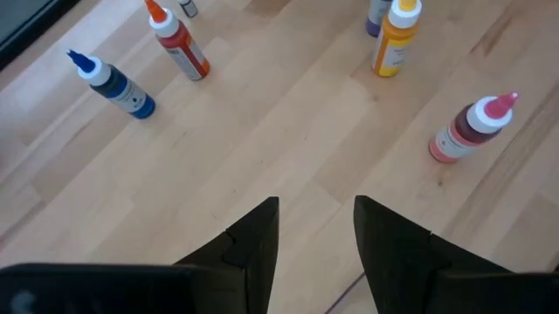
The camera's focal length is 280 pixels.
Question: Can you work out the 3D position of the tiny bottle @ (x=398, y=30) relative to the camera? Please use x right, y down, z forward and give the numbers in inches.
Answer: (4.5, -5.0, 10.7)

